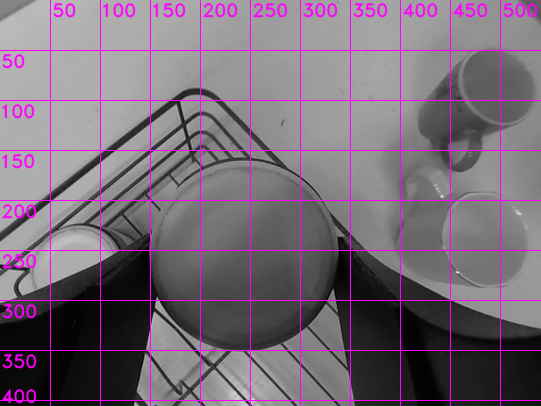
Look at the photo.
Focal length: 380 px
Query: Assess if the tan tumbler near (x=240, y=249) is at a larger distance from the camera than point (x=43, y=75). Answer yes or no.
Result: No.
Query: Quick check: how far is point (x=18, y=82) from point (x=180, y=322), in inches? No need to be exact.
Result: 16
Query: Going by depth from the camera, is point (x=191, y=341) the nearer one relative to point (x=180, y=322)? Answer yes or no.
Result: No.
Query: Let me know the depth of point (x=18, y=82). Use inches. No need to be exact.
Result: 16
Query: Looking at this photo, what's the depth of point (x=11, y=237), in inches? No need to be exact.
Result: 15
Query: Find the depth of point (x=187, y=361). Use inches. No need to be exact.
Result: 15
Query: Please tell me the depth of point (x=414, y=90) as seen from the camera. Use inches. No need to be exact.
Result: 18
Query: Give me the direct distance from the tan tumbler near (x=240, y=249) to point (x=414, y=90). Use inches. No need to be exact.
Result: 16
